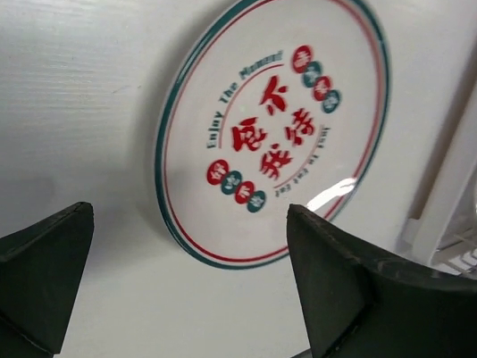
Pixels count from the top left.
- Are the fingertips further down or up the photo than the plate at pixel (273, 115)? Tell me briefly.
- In the photo, the fingertips appear further down.
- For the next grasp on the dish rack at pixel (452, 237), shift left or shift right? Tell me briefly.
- right
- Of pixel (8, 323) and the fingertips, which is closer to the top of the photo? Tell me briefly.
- The fingertips are nearer the top of the photo than pixel (8, 323).
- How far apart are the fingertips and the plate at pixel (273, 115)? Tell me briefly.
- The plate at pixel (273, 115) is 12.5cm away.
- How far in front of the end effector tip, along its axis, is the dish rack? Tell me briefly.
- Roughly 13.6cm ahead of the tips.
